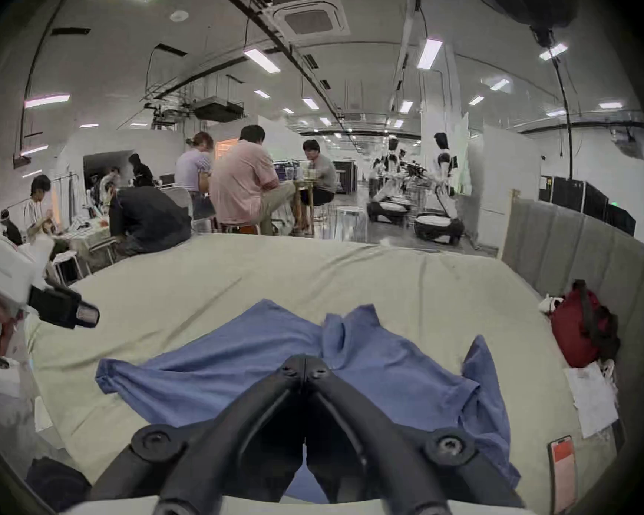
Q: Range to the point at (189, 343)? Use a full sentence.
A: The point at (189, 343) appears at a camera distance of 36.3 cm.
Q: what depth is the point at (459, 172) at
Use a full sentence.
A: The point at (459, 172) is at a depth of 264.8 cm.
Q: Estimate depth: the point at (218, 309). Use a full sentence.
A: The distance from the camera to the point at (218, 309) is 49.1 cm.
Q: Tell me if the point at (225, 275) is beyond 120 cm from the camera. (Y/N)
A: N
